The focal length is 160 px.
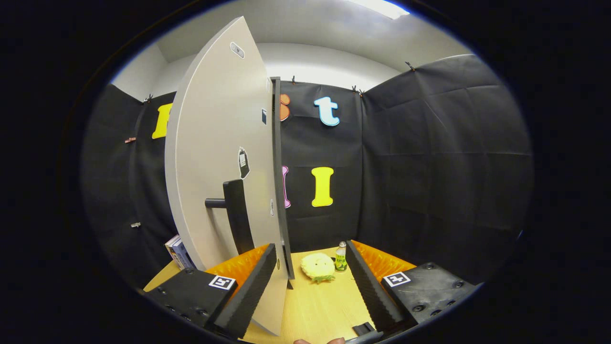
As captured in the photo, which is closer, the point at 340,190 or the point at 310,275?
the point at 310,275

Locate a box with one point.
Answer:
(178, 252)

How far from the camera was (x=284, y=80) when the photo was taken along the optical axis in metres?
0.93

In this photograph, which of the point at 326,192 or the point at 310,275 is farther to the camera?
the point at 326,192

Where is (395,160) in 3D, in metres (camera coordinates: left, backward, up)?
(-0.543, -0.883, 0.127)

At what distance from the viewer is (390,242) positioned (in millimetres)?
905

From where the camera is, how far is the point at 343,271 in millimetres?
637

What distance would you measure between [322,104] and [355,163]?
0.55 m

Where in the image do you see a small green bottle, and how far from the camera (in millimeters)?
(340,257), 639 millimeters

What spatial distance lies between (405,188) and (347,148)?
51.1 centimetres

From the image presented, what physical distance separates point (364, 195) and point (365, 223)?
0.25 meters

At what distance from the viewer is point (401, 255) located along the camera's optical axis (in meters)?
0.80

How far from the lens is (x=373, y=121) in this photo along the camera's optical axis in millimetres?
1003

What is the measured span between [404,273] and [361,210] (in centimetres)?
112.3

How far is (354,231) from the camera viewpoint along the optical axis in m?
1.12

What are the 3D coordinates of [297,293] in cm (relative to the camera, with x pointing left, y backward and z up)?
(4.9, -48.8, -56.1)

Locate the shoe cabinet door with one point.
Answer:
(217, 157)

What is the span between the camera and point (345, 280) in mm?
560

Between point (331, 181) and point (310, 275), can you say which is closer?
point (310, 275)

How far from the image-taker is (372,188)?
1070 mm

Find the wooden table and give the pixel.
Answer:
(315, 310)
